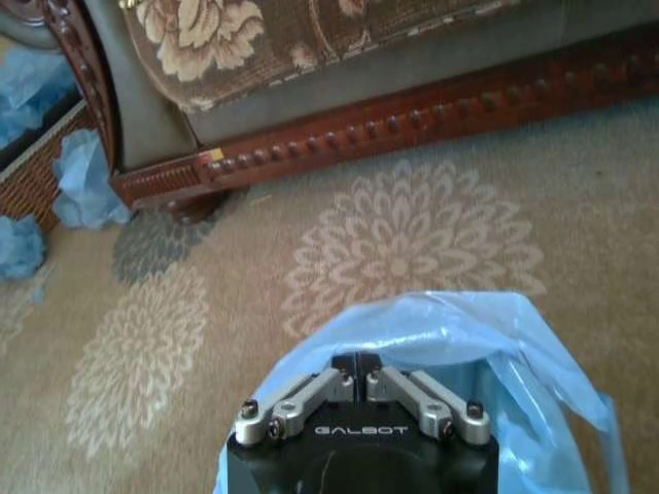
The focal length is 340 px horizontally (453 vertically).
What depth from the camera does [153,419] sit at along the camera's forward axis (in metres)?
0.597

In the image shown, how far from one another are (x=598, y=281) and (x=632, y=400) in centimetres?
13.1

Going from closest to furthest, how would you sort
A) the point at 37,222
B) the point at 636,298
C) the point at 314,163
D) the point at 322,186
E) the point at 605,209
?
the point at 636,298
the point at 605,209
the point at 314,163
the point at 322,186
the point at 37,222

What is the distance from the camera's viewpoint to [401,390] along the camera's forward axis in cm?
14.3

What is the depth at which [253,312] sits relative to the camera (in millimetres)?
655

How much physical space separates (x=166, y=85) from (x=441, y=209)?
508 mm

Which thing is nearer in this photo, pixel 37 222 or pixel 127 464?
pixel 127 464

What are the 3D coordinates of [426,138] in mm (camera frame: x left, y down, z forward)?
(-171, -157, 610)

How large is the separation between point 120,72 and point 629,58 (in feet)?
2.768

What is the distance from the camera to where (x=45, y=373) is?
74.5 centimetres

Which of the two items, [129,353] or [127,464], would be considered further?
[129,353]

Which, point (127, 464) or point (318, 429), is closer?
point (318, 429)

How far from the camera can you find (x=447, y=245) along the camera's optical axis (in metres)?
0.592

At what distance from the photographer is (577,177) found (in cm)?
57.3

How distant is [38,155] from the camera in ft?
3.485

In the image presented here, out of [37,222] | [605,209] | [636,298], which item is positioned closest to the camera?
[636,298]

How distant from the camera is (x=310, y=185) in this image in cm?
80.3

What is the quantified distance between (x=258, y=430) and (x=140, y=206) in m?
0.849

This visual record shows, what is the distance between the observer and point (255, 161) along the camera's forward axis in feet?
2.296

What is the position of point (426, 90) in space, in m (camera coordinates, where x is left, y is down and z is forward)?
(-0.160, -0.209, 0.570)

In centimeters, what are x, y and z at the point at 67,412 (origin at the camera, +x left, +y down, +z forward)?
(52.8, 23.6, 66.4)

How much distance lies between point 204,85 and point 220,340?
1.127 feet

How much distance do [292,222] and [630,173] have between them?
24.14 inches
